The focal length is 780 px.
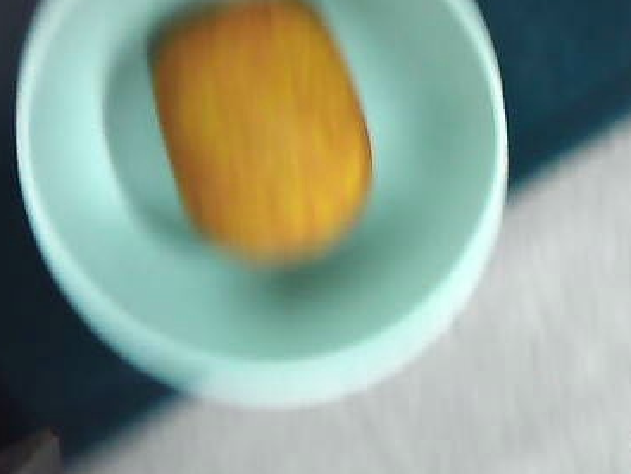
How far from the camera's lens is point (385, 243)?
229 millimetres

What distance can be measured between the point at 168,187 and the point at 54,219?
0.150ft

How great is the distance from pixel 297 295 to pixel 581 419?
11.5 cm

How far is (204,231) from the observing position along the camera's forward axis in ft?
0.74

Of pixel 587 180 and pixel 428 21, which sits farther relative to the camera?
pixel 587 180

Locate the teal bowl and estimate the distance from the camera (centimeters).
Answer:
(452, 73), 21.7 centimeters

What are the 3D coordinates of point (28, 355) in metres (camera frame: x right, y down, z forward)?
(-0.089, 0.037, 0.247)

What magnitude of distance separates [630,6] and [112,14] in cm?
16.9

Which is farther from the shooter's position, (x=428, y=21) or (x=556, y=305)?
(x=556, y=305)

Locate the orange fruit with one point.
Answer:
[262, 124]

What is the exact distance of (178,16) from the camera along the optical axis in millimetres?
224

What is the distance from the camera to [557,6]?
263mm

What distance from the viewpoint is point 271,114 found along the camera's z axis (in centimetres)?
20.9

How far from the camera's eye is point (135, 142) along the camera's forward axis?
23.3cm

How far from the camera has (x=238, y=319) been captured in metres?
0.22

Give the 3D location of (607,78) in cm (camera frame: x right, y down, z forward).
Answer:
(9.9, -5.4, 26.3)

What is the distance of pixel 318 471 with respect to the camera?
0.856 feet

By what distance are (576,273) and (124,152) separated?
15.4 centimetres
